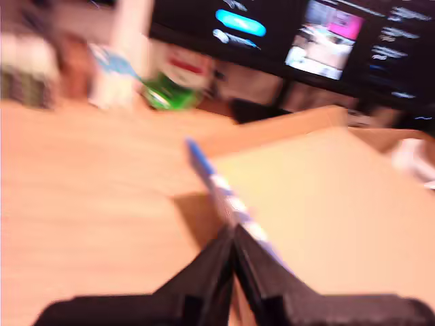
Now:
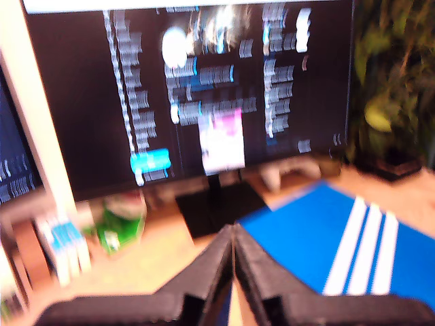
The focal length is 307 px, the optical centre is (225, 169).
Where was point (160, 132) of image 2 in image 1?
out of view
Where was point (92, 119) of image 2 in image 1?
out of view
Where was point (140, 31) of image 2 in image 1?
out of view
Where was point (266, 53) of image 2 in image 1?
out of view
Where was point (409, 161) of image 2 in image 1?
out of view
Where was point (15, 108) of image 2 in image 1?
out of view
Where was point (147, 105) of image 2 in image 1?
out of view
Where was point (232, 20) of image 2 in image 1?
out of view
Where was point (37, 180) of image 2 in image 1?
out of view
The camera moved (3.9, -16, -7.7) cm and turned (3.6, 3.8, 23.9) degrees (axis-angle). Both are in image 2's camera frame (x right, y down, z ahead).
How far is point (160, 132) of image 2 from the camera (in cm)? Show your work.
In image 1: out of view, so can't triangulate
Estimated depth ≈ 51.9 cm
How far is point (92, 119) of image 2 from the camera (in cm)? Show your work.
In image 1: out of view, so can't triangulate
Estimated depth ≈ 47.7 cm
